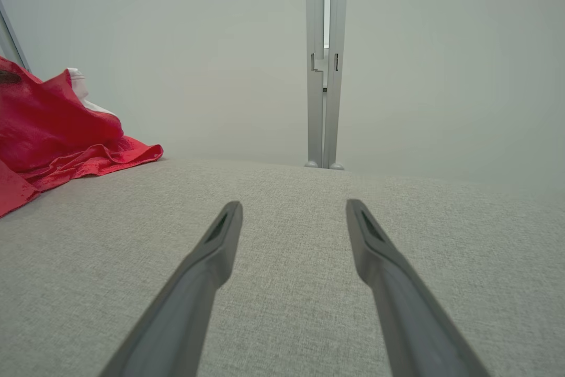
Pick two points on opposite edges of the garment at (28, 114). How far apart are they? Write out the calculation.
Actual span ≈ 17.6 cm
Edge pixels: (8, 60), (55, 186)
Span in the image = √((55 − 8)² + (186 − 60)²) = 134 px
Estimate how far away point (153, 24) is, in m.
0.645
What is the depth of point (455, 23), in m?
0.470
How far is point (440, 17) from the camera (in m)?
0.472
